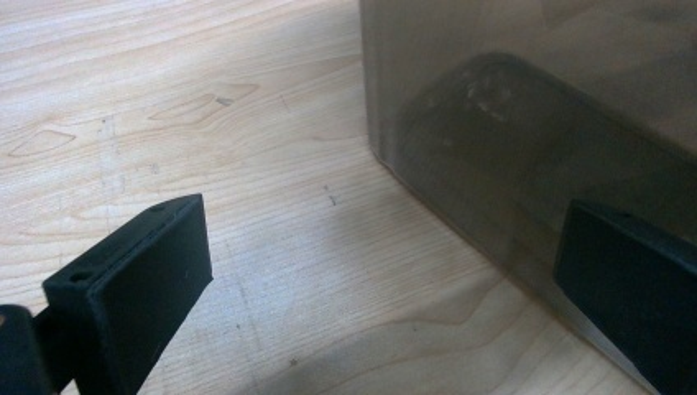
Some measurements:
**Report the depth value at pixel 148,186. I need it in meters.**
About 0.173 m from the camera.

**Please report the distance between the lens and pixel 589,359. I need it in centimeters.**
About 13.3 cm from the camera.

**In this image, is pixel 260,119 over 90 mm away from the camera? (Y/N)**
Y

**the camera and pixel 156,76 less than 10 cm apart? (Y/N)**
N

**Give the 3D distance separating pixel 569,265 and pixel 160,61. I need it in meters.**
About 0.241 m apart.

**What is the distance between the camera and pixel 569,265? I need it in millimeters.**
82 mm from the camera.

